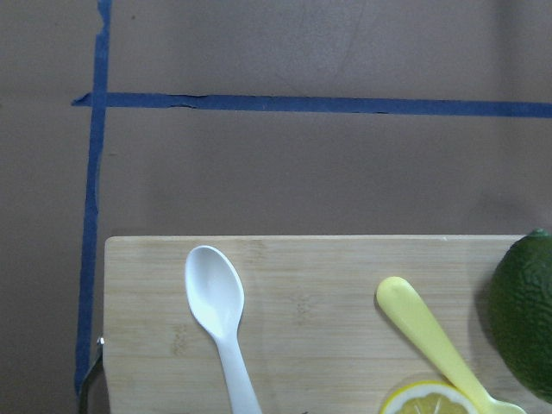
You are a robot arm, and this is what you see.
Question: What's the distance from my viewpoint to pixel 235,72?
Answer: 10.6 inches

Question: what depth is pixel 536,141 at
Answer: 10.2 inches

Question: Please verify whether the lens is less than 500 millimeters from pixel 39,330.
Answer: Yes

